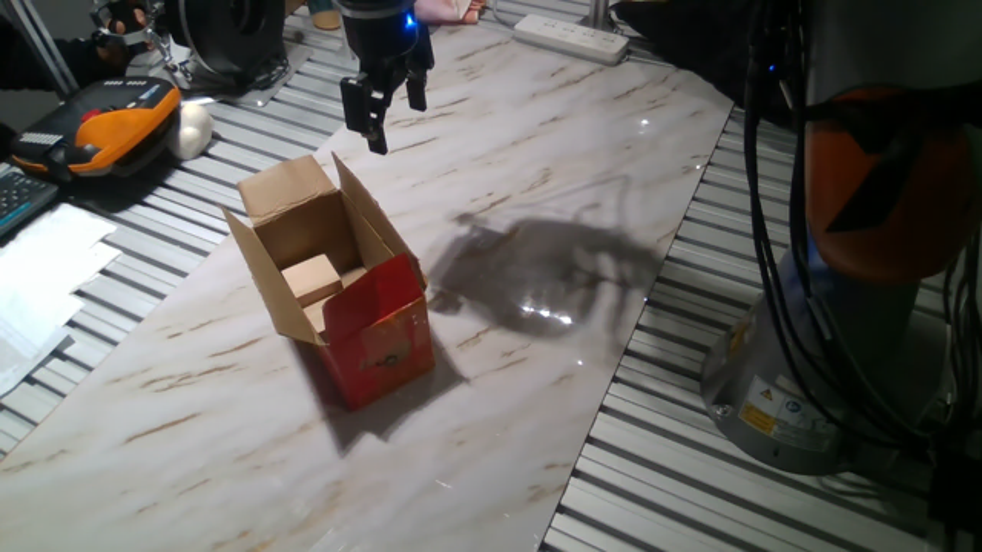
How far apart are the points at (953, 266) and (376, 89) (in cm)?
55.8
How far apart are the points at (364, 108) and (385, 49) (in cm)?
6.3
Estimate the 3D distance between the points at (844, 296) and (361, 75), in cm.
50.3
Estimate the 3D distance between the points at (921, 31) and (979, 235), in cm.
14.8
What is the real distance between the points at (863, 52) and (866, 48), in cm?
0.3
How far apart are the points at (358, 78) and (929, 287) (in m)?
0.55
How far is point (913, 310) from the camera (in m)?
0.52
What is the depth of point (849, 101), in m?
0.48
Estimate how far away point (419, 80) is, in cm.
82.7
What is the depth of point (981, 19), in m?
0.43
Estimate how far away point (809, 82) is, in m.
0.50
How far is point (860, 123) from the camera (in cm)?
47.6
